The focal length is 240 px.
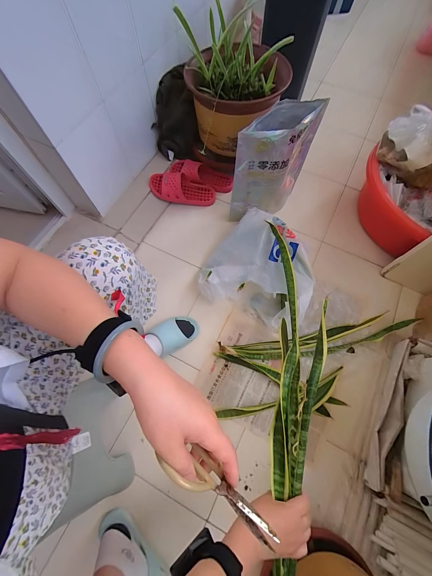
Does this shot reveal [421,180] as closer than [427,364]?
No

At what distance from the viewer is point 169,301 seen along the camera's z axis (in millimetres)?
800

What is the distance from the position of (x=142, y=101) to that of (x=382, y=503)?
140.2 centimetres

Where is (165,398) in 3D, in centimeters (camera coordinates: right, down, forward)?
(-4.9, 10.5, 23.3)

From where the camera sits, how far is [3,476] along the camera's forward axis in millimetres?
307

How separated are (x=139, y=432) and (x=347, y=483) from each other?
565 millimetres

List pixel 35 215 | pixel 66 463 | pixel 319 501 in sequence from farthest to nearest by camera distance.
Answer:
pixel 35 215 → pixel 319 501 → pixel 66 463

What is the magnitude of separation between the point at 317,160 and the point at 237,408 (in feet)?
3.773

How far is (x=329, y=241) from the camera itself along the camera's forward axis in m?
0.928

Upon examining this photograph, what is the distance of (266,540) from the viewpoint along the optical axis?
0.764 feet

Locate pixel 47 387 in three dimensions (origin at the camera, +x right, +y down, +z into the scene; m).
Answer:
(-0.260, 0.154, 0.376)

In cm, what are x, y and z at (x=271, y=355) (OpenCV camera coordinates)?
(16.8, 20.1, 73.0)

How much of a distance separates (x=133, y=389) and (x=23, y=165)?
791mm

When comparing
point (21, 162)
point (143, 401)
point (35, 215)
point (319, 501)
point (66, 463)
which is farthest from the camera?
point (35, 215)

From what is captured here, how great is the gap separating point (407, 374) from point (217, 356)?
0.518 m

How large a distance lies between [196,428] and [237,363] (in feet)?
1.671

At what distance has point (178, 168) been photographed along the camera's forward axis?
3.073 feet

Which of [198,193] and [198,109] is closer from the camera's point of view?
[198,109]

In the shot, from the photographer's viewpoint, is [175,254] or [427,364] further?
[175,254]

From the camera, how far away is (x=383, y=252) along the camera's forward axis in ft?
2.742

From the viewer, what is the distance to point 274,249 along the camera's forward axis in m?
0.787

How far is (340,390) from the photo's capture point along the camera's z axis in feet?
2.328

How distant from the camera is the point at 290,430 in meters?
0.462
